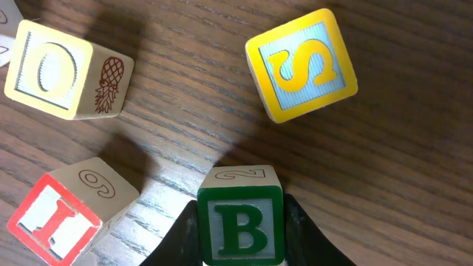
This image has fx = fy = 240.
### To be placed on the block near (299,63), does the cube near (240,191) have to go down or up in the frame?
Up.

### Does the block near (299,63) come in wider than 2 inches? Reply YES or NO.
NO.

